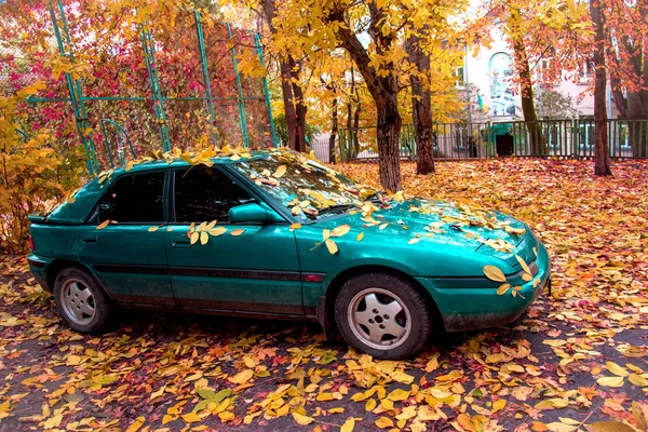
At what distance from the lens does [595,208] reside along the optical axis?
8812 millimetres

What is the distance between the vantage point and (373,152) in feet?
77.6

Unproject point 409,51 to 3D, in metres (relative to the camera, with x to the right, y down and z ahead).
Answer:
(2.15, -4.12, 13.07)

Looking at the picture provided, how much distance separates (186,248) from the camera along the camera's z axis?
13.7 ft

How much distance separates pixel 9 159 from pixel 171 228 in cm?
379

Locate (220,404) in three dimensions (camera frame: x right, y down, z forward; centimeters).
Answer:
(-68, 124, 344)

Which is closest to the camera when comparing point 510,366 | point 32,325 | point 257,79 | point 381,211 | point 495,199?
point 510,366

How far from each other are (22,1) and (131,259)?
633cm

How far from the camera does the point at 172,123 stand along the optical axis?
1097 centimetres

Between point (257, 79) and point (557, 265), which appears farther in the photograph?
point (257, 79)

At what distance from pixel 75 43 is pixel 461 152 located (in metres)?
14.1

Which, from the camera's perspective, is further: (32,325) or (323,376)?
(32,325)

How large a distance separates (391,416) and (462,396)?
1.54ft

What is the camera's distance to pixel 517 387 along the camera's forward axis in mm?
3248

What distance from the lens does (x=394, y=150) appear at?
7.86m

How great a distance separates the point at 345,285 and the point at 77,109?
6.46m

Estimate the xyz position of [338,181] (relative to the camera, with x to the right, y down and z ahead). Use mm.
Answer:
(136, -318, 4891)

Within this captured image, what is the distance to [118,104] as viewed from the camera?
31.7 feet

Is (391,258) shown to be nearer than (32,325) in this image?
Yes

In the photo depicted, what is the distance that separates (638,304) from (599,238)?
2.59m

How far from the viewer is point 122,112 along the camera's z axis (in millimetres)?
9797

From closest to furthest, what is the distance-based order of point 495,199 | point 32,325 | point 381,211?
point 381,211
point 32,325
point 495,199

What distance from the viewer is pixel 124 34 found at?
9109mm
